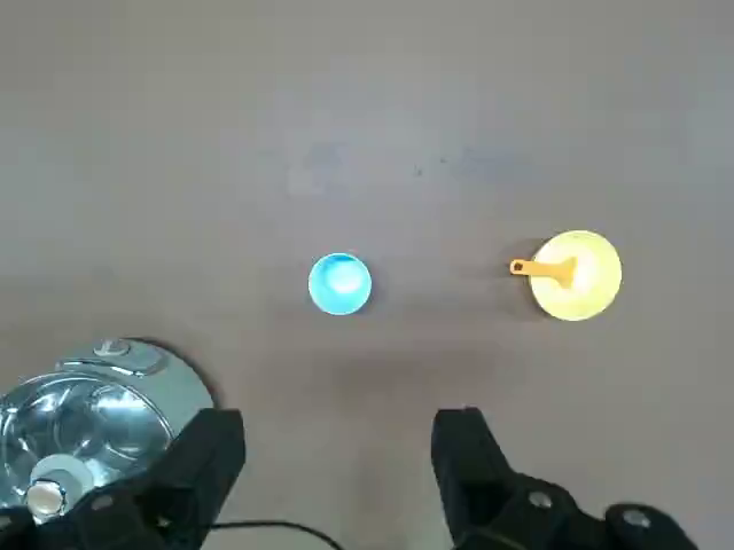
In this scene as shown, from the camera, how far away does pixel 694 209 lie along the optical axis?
607mm

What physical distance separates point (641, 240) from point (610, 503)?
0.40 meters

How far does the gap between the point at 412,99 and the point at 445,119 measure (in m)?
0.05

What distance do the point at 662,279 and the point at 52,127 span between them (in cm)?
87.2

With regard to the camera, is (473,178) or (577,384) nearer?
(473,178)

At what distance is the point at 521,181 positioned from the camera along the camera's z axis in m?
0.60

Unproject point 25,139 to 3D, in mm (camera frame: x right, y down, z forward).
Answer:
(-472, -193, 603)

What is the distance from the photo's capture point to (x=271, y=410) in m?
0.66

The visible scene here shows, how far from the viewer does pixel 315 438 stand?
660mm

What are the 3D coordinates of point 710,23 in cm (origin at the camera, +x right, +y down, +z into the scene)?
(44.2, -33.4, 57.4)

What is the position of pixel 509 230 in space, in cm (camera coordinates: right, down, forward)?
(19.3, -6.8, 61.3)

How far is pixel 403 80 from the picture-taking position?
1.927ft

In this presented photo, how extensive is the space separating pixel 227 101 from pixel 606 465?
2.485ft

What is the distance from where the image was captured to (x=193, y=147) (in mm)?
601

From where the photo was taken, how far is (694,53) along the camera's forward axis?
1.901ft

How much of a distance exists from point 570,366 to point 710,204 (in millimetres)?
293

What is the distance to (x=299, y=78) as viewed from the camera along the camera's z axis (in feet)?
1.93

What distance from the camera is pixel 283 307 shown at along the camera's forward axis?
2.070 feet

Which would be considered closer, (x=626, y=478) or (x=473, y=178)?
(x=473, y=178)

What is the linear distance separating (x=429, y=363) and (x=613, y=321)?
0.883 ft
